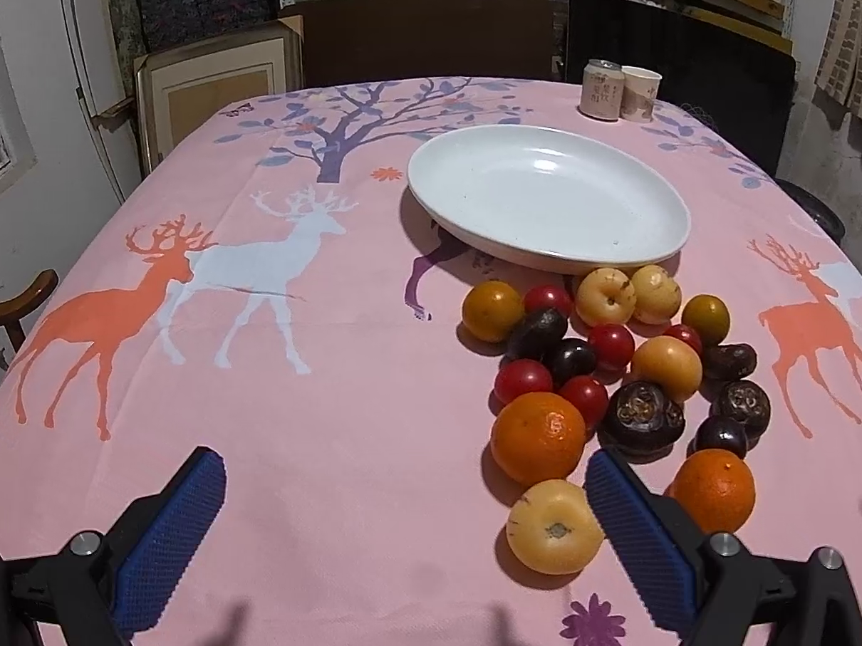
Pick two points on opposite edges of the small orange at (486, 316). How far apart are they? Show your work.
Real size ≈ 3.7 cm
Edge pixels: (472, 335), (510, 286)
Apparent size = sqrt((510 - 472)^2 + (335 - 286)^2) = 62 px
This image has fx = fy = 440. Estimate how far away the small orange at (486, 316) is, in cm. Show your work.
Distance = focal length * real size / apparent size = 440 * 3.7 / 62 = 26.3 cm
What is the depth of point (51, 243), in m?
1.017
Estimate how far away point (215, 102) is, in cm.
125.0
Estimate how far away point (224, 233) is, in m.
0.357
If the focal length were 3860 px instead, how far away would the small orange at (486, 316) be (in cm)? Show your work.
Distance = focal length * real size / apparent size = 3860 * 3.7 / 62 = 230.4 cm
